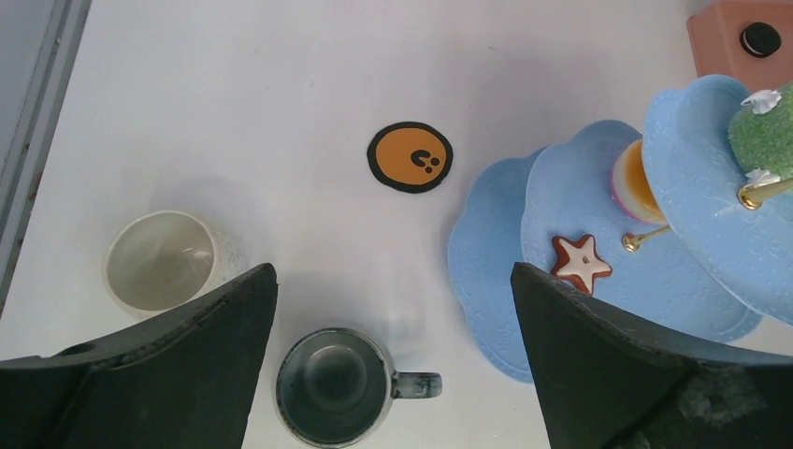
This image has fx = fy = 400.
<question>If the image is read out row by row starting from the top, is the white mug at pixel <161, 263> reached after the orange tart at pixel <631, 182>?</question>
<answer>yes</answer>
<question>Spin the picture a full turn in its own plane. Which side of the white mug at pixel <161, 263> is the grey-green mug at pixel <332, 387> on then, right or left?</question>
<answer>right</answer>
<question>Scanning the picture right to left like Arabic text, which would you reach first, the white mug at pixel <161, 263> or the orange tart at pixel <631, 182>?</question>
<answer>the orange tart</answer>
